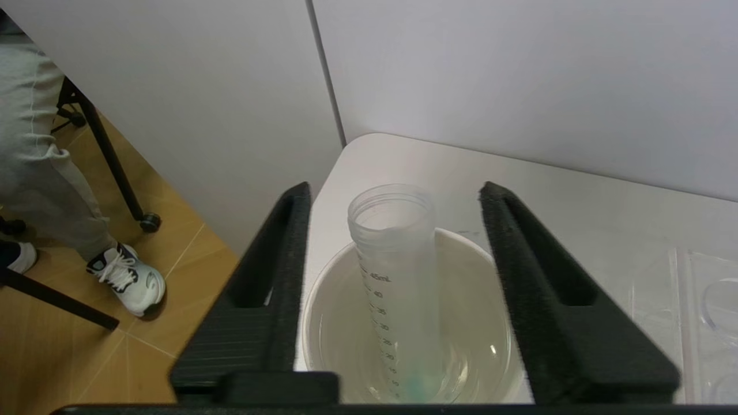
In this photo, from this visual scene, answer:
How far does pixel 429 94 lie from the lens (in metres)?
0.279

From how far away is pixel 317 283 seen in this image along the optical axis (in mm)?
159

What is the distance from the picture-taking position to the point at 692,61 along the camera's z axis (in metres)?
0.195

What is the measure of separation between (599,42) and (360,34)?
5.81 inches

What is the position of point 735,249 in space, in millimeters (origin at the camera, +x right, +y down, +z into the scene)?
(231, 28, 231)

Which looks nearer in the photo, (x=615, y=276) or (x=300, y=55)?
(x=615, y=276)

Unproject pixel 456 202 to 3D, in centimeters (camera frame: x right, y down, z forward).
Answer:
(7.0, -0.2, 28.7)

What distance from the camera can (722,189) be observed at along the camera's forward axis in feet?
0.815

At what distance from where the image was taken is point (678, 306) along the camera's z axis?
21.7 cm

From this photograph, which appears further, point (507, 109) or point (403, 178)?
point (403, 178)

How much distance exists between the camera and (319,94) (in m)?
0.337

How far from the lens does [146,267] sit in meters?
1.173

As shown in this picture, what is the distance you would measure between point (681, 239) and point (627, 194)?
0.143 feet

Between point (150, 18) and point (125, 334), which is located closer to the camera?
point (150, 18)

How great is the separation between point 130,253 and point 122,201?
1.208ft

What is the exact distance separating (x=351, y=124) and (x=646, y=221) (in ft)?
0.784

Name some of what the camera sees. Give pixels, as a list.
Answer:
- graduated tube (397, 287)

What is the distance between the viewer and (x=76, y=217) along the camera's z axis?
93.5 cm
